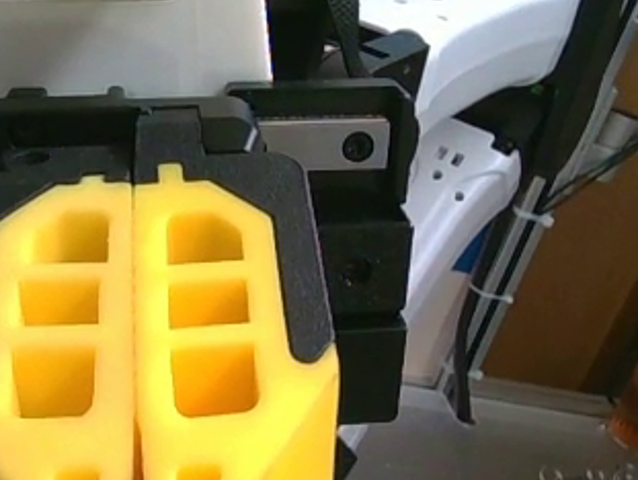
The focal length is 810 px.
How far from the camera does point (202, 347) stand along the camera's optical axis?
0.315 feet

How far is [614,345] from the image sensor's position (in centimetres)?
111.8

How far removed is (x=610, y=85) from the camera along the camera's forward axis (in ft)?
2.35

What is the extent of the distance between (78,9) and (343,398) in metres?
0.09

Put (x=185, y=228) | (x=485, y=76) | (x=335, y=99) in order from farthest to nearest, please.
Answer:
1. (x=485, y=76)
2. (x=335, y=99)
3. (x=185, y=228)

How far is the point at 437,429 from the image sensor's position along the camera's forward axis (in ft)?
2.47

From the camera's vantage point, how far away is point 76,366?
9.4 centimetres

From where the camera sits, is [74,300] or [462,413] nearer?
[74,300]

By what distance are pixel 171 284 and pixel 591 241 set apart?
1.00m

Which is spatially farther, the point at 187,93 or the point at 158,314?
the point at 187,93

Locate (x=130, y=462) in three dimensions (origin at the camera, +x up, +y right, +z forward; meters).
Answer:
(-0.024, -0.021, 0.085)

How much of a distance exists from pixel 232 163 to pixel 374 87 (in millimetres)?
41

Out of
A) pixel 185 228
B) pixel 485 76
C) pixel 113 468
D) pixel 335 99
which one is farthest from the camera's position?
pixel 485 76

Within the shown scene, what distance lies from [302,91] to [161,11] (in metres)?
0.03

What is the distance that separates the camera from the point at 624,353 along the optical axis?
112.6 centimetres

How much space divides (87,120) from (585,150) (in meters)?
0.66

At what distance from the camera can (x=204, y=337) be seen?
0.318ft

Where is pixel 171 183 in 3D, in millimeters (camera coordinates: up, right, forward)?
(8, -21, 116)

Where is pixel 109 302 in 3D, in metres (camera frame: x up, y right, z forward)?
(-0.008, -0.026, 0.100)

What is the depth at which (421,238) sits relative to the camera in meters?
0.45

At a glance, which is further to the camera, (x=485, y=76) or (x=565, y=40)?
(x=565, y=40)

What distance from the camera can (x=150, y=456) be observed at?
8.5 centimetres
